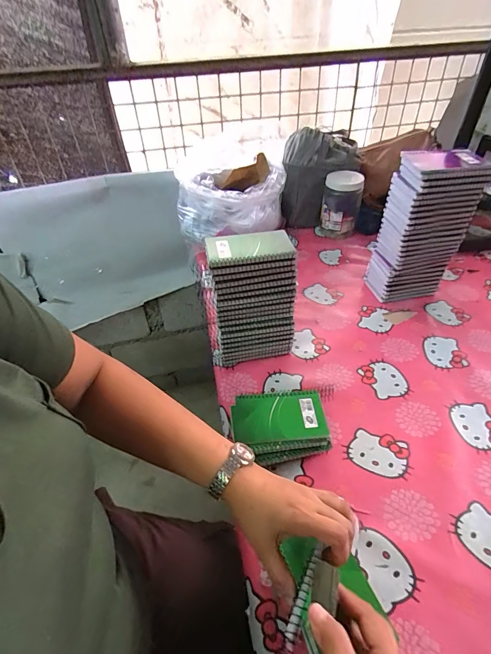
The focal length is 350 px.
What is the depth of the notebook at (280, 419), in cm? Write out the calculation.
Opposite edges: (231, 423), (324, 413)
Actual size ≈ 14.3 cm
Size in pixels = √((324 - 231)² + (423 - 413)²) = 94 px
Distance = focal length · actual size / size in pixels = 350 · 14.3 / 94 = 53.2 cm
